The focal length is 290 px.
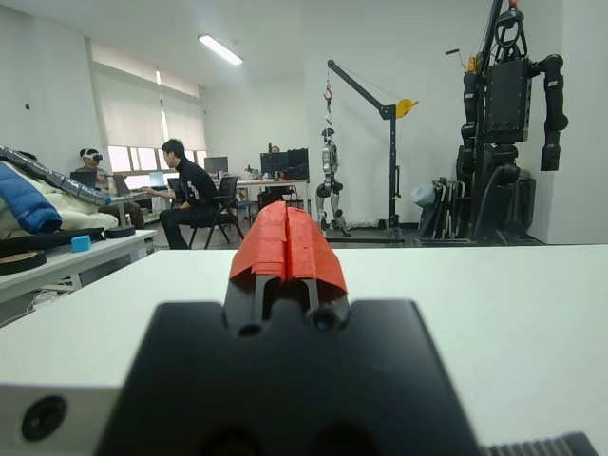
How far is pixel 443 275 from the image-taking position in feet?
1.531

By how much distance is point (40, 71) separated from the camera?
2.736m

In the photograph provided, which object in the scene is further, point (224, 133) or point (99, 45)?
point (224, 133)

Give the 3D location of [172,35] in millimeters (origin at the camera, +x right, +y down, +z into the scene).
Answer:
(-1335, -2384, 3325)

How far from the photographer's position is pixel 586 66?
1971 millimetres

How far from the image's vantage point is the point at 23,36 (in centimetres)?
256.2

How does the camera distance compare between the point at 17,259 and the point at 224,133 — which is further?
the point at 224,133

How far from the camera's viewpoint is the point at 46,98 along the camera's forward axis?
110.04 inches

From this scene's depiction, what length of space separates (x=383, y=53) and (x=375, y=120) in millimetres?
645

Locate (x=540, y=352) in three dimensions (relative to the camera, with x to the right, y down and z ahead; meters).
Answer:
(0.252, 0.114, 0.277)

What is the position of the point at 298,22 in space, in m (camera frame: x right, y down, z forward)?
(0.147, -2.484, 3.260)

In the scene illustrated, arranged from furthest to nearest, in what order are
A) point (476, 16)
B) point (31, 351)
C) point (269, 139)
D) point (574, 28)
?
point (269, 139) > point (476, 16) > point (574, 28) > point (31, 351)

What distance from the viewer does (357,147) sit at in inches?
127.97

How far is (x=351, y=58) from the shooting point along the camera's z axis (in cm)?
304.3

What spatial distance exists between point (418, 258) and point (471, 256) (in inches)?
4.09

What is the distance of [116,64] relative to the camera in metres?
3.566

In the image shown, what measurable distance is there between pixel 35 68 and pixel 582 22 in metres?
4.651

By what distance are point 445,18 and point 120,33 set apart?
346.2 cm

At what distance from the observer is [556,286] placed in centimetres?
40.9

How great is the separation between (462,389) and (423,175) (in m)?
3.320

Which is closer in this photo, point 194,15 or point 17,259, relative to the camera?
point 17,259

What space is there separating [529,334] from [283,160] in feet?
11.720

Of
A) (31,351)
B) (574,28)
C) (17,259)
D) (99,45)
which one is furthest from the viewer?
(99,45)
